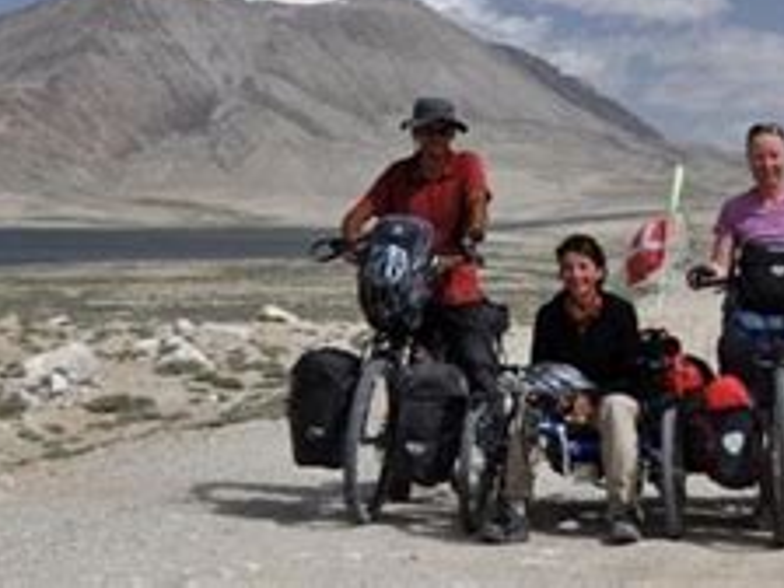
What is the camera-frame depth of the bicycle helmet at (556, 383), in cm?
1140.6
